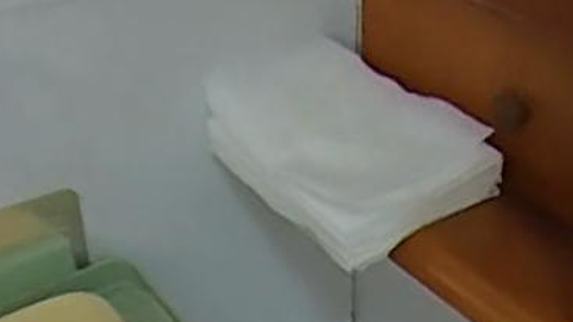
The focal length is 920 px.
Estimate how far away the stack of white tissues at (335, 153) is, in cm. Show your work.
Opposite edges: (205, 82), (497, 195)
Physical span ≈ 17.6 cm
Apparent span = √((497 − 205)² + (195 − 82)²) = 313 px
Depth = focal length × physical span / apparent span = 920 × 17.6 / 313 = 51.7 cm
